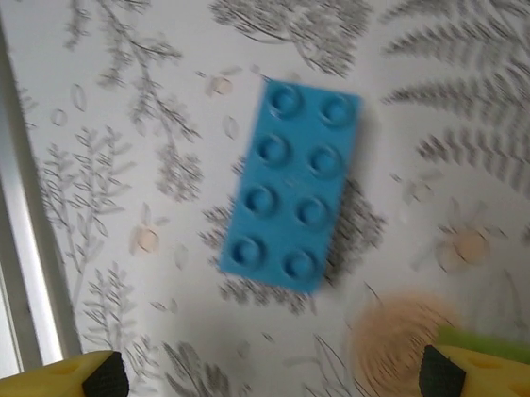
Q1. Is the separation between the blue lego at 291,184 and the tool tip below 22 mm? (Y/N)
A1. N

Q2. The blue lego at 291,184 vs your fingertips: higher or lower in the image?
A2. higher

